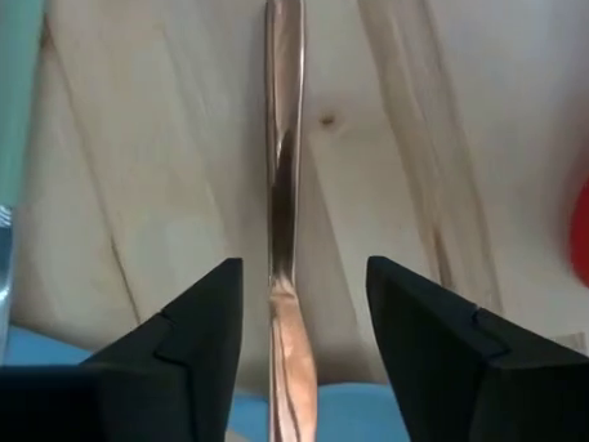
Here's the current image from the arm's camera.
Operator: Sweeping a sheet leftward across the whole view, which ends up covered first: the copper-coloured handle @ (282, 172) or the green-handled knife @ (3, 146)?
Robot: the copper-coloured handle
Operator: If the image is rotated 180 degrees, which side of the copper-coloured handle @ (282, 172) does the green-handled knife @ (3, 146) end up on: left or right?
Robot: right
